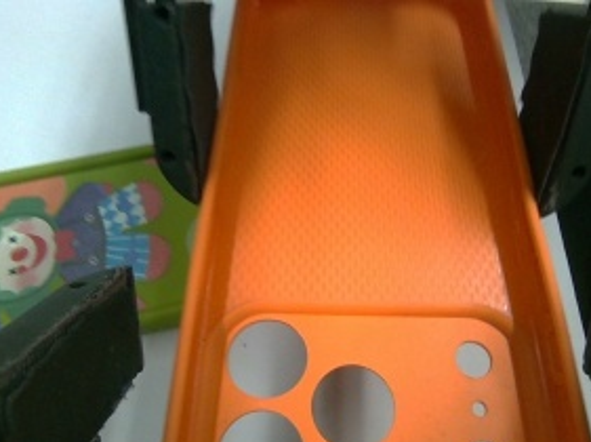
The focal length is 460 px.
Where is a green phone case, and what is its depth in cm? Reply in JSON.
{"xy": [24, 253], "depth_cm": 16.5}
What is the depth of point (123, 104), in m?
0.208
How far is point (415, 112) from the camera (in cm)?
11.2
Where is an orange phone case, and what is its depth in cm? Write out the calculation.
Location: (360, 262)
Opposite edges: (194, 252), (547, 252)
Size in pixels = 547 − 194 = 353 px
Real size ≈ 6.6 cm
Depth = focal length × real size ÷ size in pixels = 460 × 6.6 ÷ 353 = 8.6 cm
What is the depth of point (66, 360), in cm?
7.1
